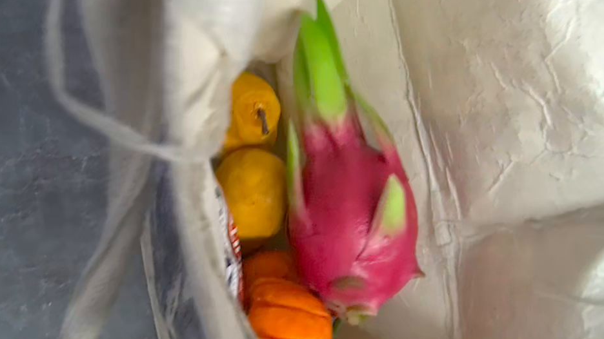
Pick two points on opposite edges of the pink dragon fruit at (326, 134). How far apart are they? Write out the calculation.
True span ~ 16.0 cm
Edges: (298, 37), (378, 309)
Span in pixels = sqrt((378 - 298)**2 + (309 - 37)**2) = 284 px
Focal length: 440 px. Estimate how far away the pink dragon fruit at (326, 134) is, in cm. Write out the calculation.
Depth = focal length * true span / span in pixels = 440 * 16.0 / 284 = 24.8 cm
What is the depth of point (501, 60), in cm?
22.4
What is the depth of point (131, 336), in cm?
32.8
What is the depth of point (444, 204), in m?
0.28
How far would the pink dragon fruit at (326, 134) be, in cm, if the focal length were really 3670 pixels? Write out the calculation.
Depth = focal length * true span / span in pixels = 3670 * 16.0 / 284 = 206.8 cm
